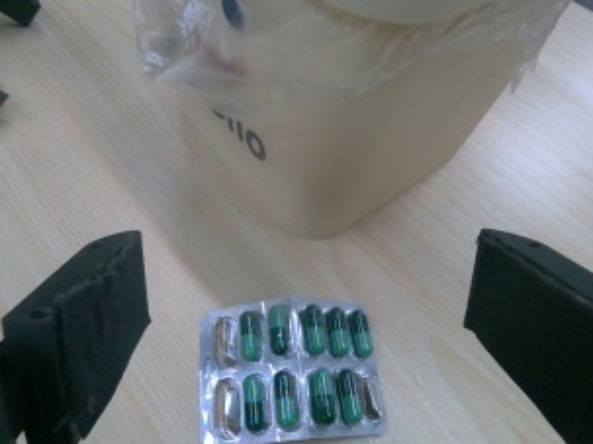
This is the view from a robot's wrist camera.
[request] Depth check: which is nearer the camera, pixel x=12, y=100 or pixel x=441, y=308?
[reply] pixel x=441, y=308
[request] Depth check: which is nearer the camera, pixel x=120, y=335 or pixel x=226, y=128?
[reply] pixel x=120, y=335
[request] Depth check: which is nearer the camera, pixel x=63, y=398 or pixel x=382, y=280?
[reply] pixel x=63, y=398
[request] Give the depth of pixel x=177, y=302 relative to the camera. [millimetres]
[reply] 198
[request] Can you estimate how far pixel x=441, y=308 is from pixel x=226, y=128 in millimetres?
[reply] 139
